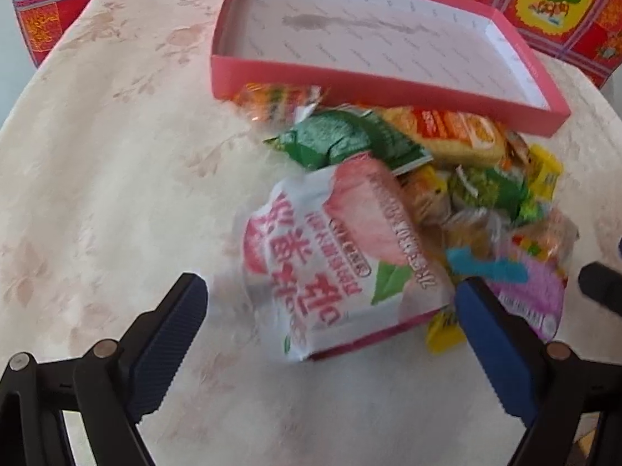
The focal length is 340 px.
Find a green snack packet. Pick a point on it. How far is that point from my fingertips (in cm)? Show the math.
Where the fingertips would meet: at (328, 272), depth ≈ 13.1 cm
Green snack packet: at (325, 137), depth ≈ 15.8 cm
Ahead = object depth - fingertip depth = 15.8 - 13.1 = 2.7 cm
Right of the fingertips ≈ -0.1 cm
Down from the fingertips ≈ -5.6 cm
Total distance = √(ahead² + right² + down²) = √(2.7² + (-0.1)² + (-5.6)²) = 6.2 cm
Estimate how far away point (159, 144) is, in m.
0.171
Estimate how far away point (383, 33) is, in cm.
27.8
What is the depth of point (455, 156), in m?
0.187
